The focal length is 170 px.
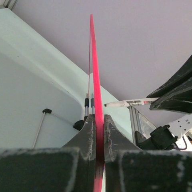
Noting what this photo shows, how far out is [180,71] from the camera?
0.870 ft

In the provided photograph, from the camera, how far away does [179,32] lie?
73.1cm

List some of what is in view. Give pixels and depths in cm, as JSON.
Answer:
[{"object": "marker", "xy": [128, 103], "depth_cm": 25.9}]

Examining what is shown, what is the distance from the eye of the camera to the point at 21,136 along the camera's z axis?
1.229 ft

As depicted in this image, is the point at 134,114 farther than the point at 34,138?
Yes

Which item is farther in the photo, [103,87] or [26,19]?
[103,87]

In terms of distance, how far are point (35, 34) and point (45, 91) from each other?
337 millimetres

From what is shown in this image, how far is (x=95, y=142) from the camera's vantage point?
0.089 meters

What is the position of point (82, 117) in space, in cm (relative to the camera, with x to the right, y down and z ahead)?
(-4.3, 7.1, 56.7)

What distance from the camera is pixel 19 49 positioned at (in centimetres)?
58.3

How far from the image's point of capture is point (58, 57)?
741mm

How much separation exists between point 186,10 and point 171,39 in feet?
0.407

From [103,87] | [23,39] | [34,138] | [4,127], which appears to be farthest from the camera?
[103,87]

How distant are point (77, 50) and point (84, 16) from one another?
0.495ft

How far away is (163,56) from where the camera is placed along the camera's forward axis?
0.789 m

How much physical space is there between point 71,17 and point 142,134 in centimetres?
60.8

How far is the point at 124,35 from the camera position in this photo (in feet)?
2.503

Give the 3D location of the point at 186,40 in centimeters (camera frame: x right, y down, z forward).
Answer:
(40.2, -24.5, 74.5)
